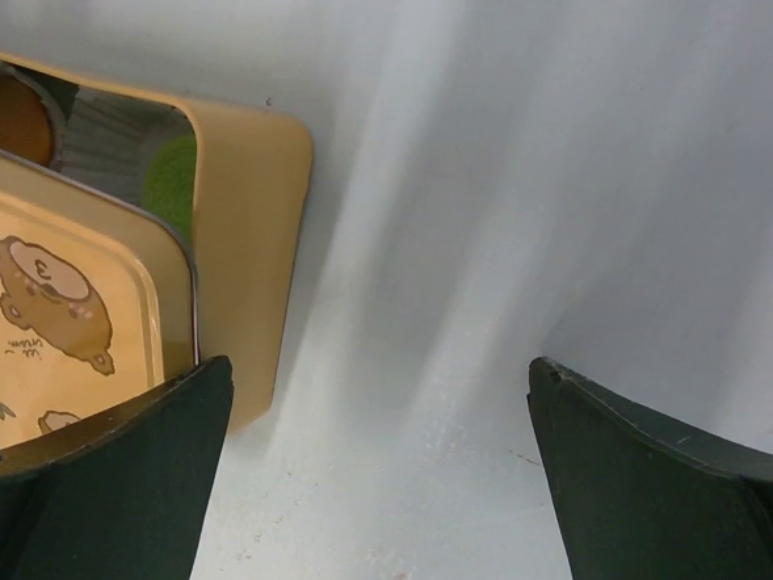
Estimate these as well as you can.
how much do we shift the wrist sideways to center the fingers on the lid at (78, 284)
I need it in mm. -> That's 82 millimetres to the left.
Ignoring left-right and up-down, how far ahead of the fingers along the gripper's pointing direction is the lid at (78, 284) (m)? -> 0.010 metres in the pointing direction.
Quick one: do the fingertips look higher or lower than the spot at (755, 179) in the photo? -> In the photo, the fingertips appear lower than the spot at (755, 179).
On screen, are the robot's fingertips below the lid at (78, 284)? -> Yes.
